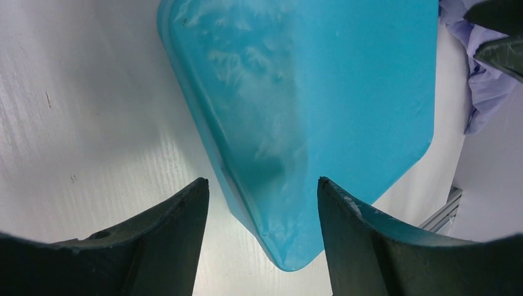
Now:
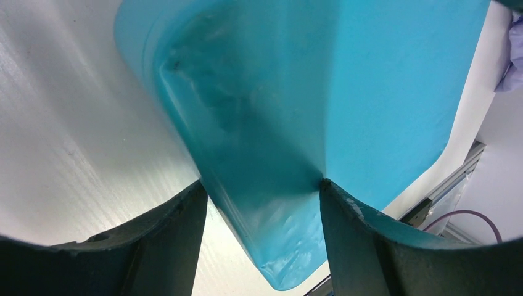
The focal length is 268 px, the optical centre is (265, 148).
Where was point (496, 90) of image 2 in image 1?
[465, 133]
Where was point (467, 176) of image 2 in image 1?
[450, 219]
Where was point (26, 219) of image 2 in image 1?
[134, 109]
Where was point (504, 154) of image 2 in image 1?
[479, 198]
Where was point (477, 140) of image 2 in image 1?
[454, 185]
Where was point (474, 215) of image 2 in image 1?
hidden
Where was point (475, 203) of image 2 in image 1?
hidden
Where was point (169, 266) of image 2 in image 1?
on the gripper
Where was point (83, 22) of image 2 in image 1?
out of view
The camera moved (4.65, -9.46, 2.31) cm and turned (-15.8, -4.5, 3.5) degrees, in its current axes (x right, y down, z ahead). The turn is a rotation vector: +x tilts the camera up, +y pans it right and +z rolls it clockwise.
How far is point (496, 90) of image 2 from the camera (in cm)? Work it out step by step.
In image 1: (465, 133)
Lens distortion: small
Without the rotation = (465, 133) rotated by (15.8, 4.5, -3.5) degrees = (511, 37)
Disparity in y = 37 - 90 = -53 px
Pixels from centre = 37 - 148 = -111 px
Depth = (focal length * move down - pixels from centre * move ahead) / disparity = (268 * (-9.46) - (-111) * 2.31) / (-53) = (-2535.28 - (-256.41)) / (-53) = -2278.87 / (-53) = 43.0 cm
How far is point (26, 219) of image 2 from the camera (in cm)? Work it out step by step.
In image 1: (134, 109)
Lens distortion: small
Without the rotation = (134, 109) rotated by (15.8, 4.5, -3.5) degrees = (146, 39)
Disparity in y = 39 - 219 = -180 px
Pixels from centre = 39 - 148 = -109 px
Depth = (focal length * move down - pixels from centre * move ahead) / disparity = (268 * (-9.46) - (-109) * 2.31) / (-180) = (-2535.28 - (-251.79)) / (-180) = -2283.49 / (-180) = 12.7 cm
